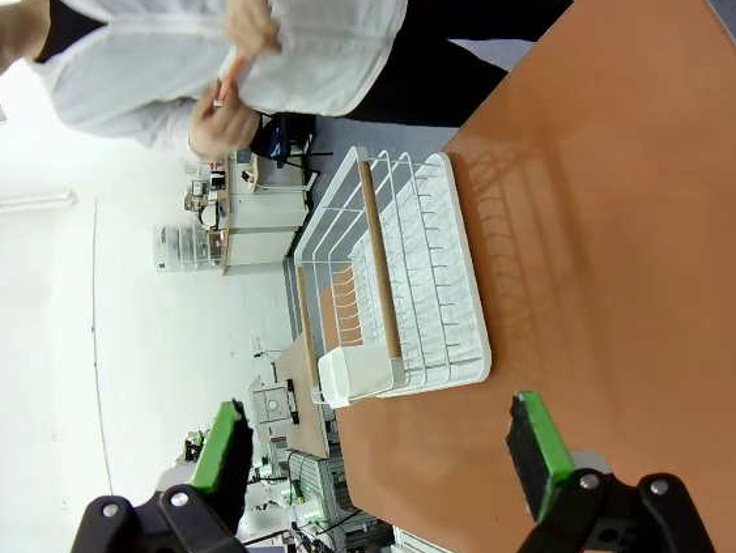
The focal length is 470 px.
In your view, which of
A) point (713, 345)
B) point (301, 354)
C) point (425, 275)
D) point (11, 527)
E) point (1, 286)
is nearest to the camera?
point (713, 345)

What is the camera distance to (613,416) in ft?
1.255

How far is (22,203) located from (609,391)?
584.4 cm

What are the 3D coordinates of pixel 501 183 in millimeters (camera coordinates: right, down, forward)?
(156, -110, 536)

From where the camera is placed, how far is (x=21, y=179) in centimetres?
414.7

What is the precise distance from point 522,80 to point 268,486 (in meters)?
3.075

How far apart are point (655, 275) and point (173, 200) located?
18.385 feet

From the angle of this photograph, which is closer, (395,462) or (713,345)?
(713,345)

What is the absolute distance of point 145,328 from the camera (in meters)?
4.713

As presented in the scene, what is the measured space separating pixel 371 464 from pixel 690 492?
800 millimetres

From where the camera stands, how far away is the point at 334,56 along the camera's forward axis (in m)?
0.732

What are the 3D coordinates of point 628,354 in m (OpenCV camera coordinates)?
(0.228, 0.068, 0.369)

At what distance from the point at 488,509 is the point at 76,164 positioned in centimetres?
520.1

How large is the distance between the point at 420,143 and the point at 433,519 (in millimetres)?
2011

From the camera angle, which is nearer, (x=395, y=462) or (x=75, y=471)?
(x=395, y=462)

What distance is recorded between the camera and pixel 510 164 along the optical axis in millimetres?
518

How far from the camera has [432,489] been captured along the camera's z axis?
2.424ft

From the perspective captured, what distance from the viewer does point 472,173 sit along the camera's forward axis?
595mm

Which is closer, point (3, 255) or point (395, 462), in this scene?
point (395, 462)

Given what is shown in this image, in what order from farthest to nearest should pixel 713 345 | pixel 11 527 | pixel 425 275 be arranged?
pixel 11 527, pixel 425 275, pixel 713 345

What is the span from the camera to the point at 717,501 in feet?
0.876

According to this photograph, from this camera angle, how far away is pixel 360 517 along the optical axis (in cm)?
201.9

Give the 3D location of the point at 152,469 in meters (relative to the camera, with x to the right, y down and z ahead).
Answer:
(-2.271, 1.988, 4.301)
